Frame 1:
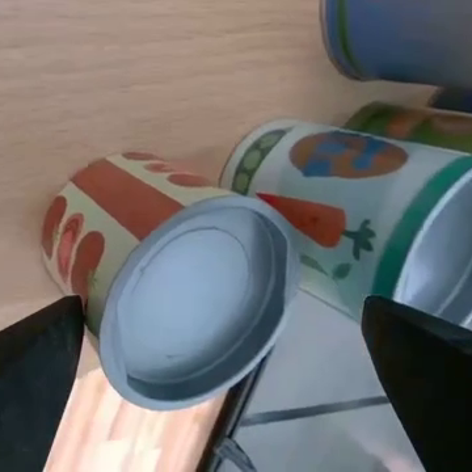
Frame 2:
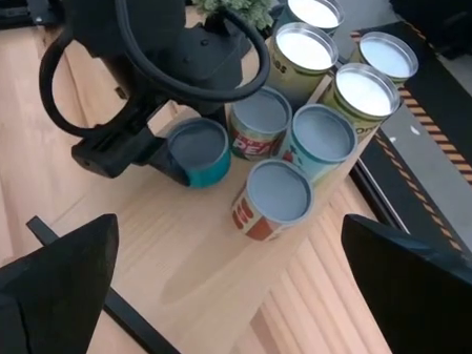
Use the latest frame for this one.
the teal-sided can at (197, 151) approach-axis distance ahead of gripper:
22 cm
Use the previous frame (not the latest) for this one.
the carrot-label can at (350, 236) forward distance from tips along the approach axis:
2 cm
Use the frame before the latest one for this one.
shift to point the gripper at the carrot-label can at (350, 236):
4 cm right, 1 cm up
